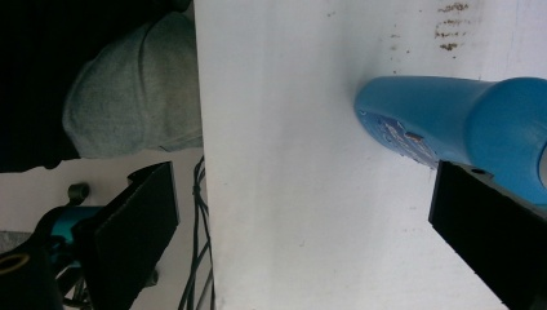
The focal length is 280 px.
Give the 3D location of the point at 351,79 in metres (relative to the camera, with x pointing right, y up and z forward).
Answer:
(0.076, 0.072, 0.270)

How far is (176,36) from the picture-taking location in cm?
36.5

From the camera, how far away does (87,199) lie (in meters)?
0.907

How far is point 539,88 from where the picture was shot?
120mm

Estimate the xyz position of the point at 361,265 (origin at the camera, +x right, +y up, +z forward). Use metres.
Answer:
(0.101, -0.127, 0.319)

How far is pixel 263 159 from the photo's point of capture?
28.3 centimetres

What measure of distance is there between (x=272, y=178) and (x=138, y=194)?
0.711 feet

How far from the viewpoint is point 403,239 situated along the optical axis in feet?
1.031

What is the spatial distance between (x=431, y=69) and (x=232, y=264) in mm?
287

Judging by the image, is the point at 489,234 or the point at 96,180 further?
the point at 96,180

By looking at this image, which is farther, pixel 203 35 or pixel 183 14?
pixel 183 14

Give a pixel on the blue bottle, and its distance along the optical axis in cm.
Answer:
(445, 122), 14.6 cm

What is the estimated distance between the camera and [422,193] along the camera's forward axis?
30.2 centimetres

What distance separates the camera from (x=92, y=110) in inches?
13.39

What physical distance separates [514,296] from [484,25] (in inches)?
11.34

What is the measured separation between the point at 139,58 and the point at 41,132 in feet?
0.466

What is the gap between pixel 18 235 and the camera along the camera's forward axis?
0.939 metres

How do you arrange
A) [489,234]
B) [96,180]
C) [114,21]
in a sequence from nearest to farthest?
[489,234] → [114,21] → [96,180]
